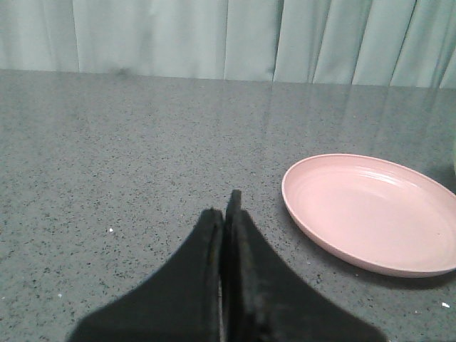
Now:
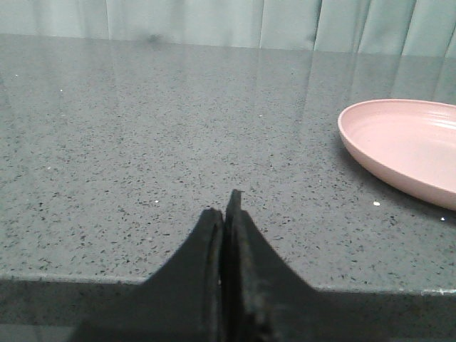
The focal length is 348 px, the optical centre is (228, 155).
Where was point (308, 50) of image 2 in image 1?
[268, 81]
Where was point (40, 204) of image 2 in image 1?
[32, 279]
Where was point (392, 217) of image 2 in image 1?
[318, 276]
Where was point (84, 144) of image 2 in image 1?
[64, 210]
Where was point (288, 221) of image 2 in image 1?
hidden
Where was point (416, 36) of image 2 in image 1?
[364, 67]
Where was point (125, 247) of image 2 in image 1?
hidden
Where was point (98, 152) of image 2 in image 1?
[78, 218]
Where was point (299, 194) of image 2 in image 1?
hidden
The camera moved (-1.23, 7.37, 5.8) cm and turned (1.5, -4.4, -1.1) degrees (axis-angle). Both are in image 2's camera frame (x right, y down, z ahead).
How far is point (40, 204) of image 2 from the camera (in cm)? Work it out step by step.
Same point in image 1: (32, 279)
Lens distortion: small
Without the rotation = (32, 279) rotated by (-1.5, 4.4, 1.1) degrees = (62, 281)
Shift in y = 281 - 204 = 77 px
Pixels from centre = 281 - 155 = 126 px
Depth = (focal length * move down - pixels from centre * move ahead) / shift = (348 * 7.37 - 126 * 5.8) / 77 = (2564.76 - 730.8) / 77 = 1833.96 / 77 = 23.8 cm
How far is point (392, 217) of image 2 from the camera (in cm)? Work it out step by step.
Same point in image 1: (318, 276)
Lens distortion: small
Without the rotation = (318, 276) rotated by (-1.5, 4.4, 1.1) degrees = (346, 291)
Shift in y = 291 - 217 = 74 px
Pixels from centre = 291 - 155 = 136 px
Depth = (focal length * move down - pixels from centre * move ahead) / shift = (348 * 7.37 - 136 * 5.8) / 74 = (2564.76 - 788.8) / 74 = 1775.96 / 74 = 24.0 cm
